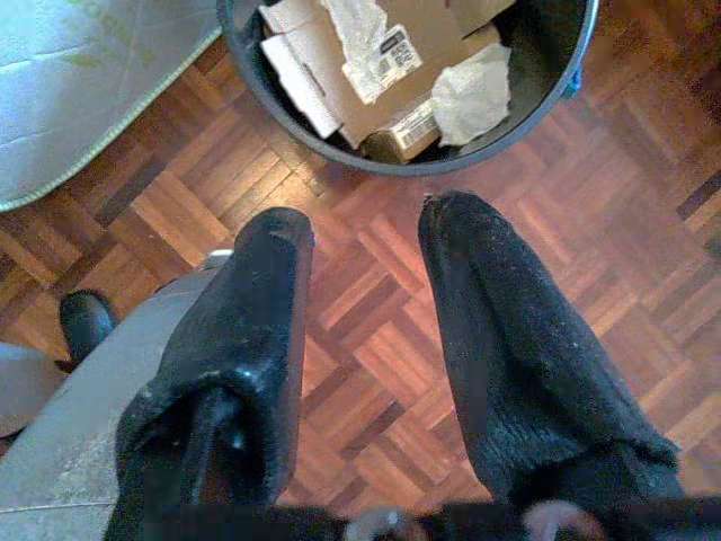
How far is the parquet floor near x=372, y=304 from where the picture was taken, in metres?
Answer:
0.673 m.
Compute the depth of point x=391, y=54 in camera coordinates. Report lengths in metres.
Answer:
0.473 m.
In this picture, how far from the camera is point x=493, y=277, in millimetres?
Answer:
66 mm.
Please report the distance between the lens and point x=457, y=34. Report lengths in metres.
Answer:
0.454 m.
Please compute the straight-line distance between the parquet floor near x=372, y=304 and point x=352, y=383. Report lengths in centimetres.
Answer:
12.5 cm.
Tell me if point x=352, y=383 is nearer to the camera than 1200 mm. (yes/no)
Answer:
Yes.
